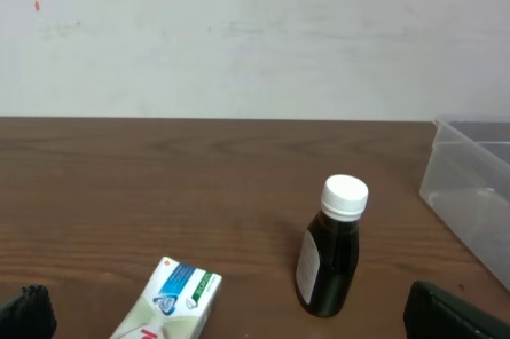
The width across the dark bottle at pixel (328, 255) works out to 4.0 centimeters.
